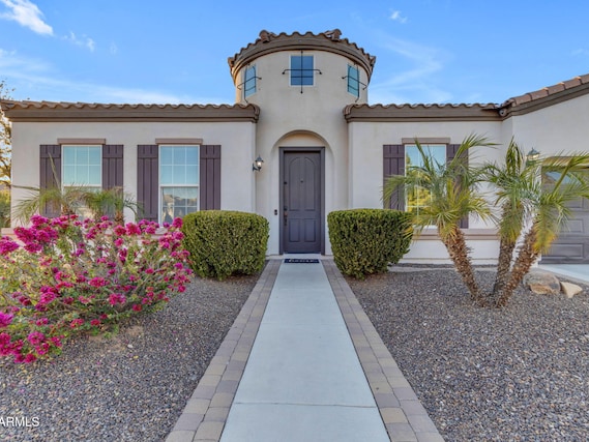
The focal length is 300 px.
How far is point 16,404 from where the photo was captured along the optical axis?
2.10m

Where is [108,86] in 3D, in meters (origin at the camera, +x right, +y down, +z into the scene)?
(-6.44, -4.66, 10.46)

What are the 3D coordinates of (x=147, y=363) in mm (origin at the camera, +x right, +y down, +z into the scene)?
(-1265, 1230, 2604)

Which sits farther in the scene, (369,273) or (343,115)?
(343,115)

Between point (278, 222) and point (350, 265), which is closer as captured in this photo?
point (350, 265)

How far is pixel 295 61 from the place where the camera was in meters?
7.62

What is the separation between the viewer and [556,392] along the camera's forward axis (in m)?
2.28

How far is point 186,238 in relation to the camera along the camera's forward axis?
5.21 m

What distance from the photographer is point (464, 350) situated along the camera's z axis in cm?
289

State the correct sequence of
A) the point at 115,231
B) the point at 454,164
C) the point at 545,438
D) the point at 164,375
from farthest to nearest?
the point at 454,164 → the point at 115,231 → the point at 164,375 → the point at 545,438

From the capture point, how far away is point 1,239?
2.60 m

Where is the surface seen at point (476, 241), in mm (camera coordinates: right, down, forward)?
(4275, 482, 7034)

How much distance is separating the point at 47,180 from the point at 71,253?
5.54 m

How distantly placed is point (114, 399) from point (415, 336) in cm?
282

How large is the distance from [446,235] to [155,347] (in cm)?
343

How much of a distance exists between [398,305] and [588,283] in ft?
12.5

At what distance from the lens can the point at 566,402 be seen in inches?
85.7

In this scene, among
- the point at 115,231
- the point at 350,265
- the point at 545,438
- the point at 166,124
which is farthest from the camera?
the point at 166,124

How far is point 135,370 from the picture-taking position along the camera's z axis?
8.21 ft

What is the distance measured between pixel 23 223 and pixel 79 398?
6383 millimetres

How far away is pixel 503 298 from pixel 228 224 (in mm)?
4013

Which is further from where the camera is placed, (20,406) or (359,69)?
(359,69)

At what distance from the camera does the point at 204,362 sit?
276 cm
